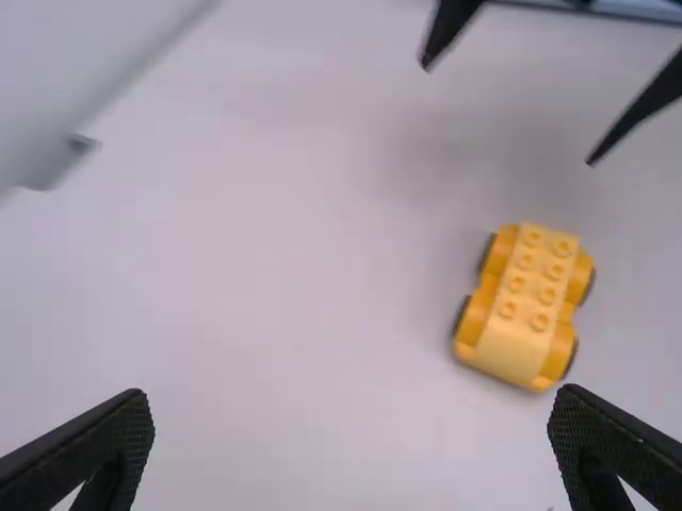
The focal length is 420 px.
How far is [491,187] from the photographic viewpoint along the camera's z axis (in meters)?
0.306

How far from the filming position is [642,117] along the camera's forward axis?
174mm

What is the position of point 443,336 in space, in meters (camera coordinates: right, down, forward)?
(0.055, 0.046, 0.247)

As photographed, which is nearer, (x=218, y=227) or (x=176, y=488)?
(x=176, y=488)

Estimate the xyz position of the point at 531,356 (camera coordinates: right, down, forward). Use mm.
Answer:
(88, 47, 201)

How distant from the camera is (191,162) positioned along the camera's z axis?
345 millimetres

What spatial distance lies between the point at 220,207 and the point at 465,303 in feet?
0.634

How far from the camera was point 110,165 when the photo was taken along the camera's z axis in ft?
1.156

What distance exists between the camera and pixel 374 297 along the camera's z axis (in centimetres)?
26.4

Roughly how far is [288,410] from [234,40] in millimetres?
391

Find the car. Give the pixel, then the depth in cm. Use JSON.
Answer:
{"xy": [522, 305], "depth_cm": 21.2}

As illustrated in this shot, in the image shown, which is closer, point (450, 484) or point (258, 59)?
point (450, 484)

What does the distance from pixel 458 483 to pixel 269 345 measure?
5.03 inches

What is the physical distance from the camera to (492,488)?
203 mm

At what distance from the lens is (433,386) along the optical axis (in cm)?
23.1

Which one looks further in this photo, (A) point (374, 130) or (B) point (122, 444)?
(A) point (374, 130)

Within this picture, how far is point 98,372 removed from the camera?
251 mm

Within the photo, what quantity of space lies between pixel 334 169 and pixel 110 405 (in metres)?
0.267
